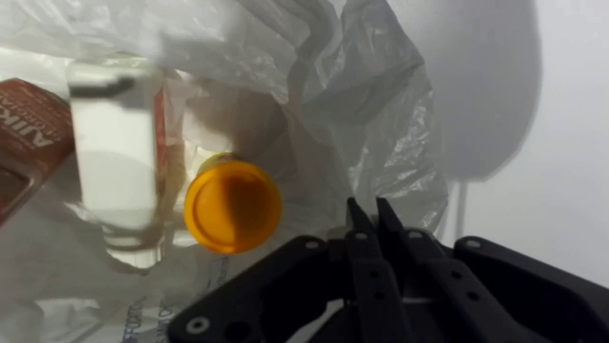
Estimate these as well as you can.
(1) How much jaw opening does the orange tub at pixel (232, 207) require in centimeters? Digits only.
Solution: 5.1
